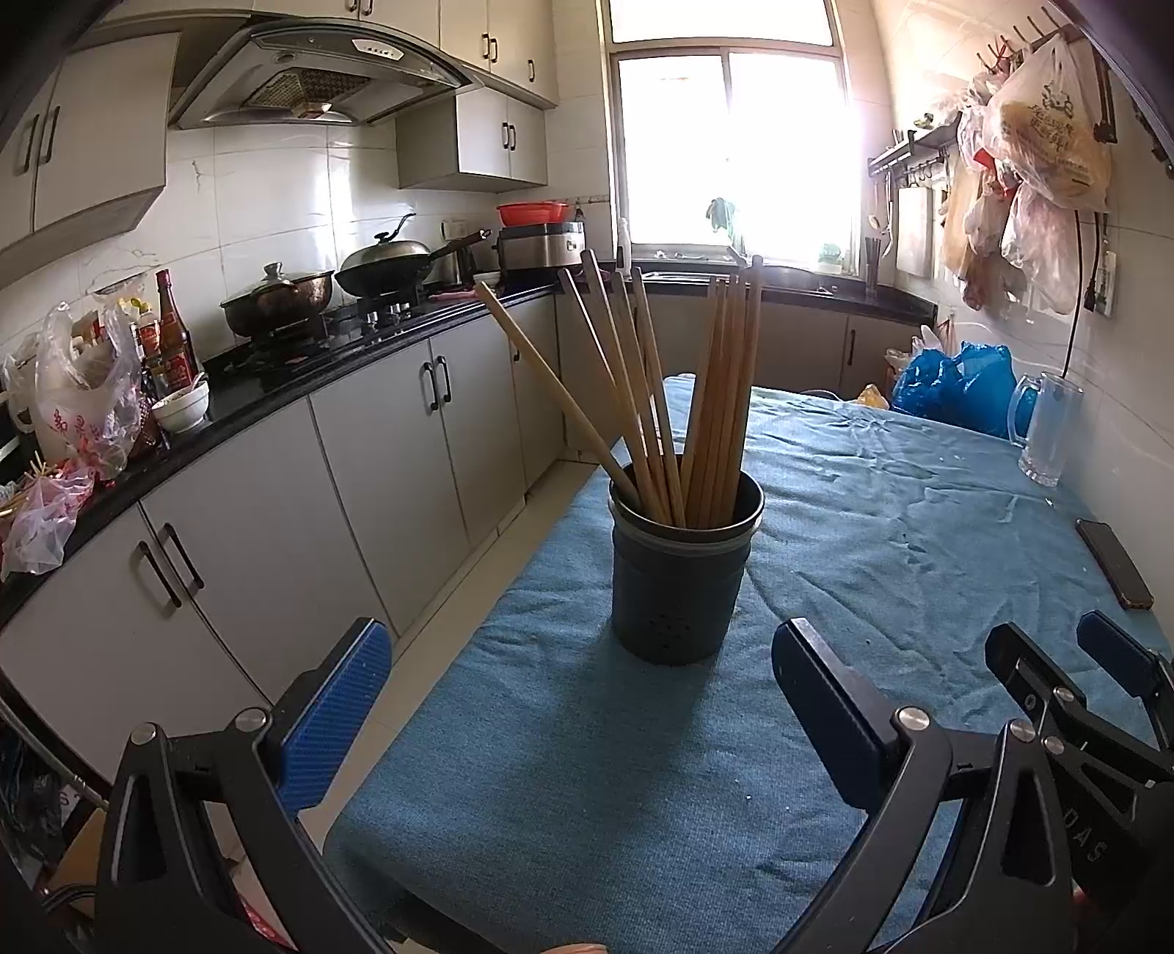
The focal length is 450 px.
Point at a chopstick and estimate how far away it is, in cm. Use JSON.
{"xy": [625, 492], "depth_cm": 23.4}
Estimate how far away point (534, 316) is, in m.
1.510
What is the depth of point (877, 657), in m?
0.234
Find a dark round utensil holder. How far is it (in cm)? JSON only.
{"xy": [674, 581], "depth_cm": 21.5}
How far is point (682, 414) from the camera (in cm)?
57.0
